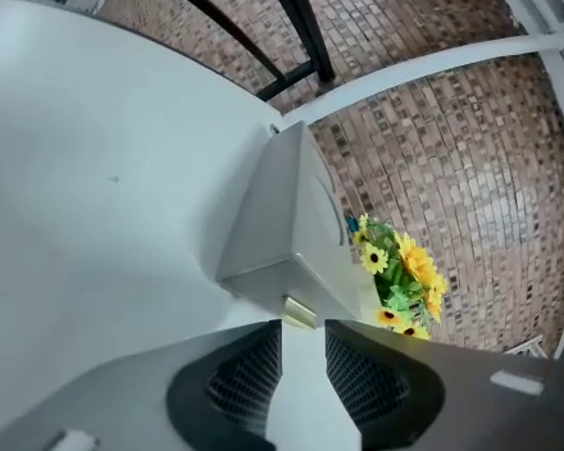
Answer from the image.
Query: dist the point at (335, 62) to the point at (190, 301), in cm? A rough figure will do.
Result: 127
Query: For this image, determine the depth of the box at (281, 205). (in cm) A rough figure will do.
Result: 13
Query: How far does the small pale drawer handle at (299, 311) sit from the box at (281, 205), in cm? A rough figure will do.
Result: 7
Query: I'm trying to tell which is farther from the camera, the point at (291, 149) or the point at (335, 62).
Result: point at (335, 62)
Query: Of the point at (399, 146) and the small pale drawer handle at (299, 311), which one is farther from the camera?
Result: point at (399, 146)
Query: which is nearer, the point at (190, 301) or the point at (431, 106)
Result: point at (190, 301)
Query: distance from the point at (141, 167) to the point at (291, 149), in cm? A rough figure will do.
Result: 13
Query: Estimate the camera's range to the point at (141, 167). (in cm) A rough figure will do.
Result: 11
